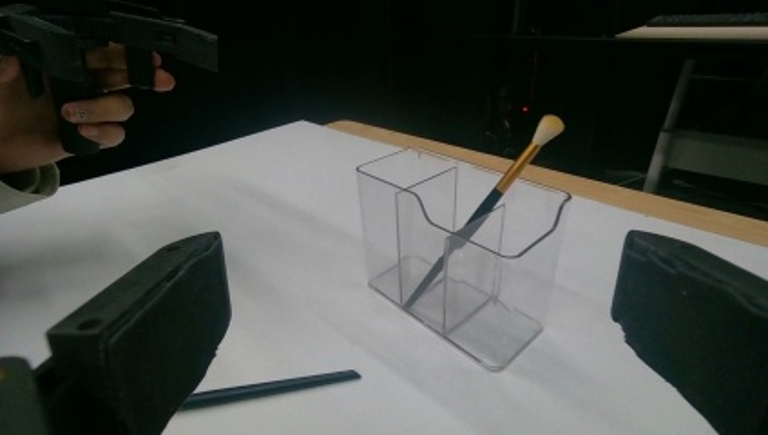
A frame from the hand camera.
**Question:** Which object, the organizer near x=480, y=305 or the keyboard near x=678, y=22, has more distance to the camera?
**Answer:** The keyboard.

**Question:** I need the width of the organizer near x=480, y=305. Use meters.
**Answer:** About 0.130 meters.

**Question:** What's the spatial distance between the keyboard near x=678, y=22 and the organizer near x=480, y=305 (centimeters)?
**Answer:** About 140.8 centimeters.

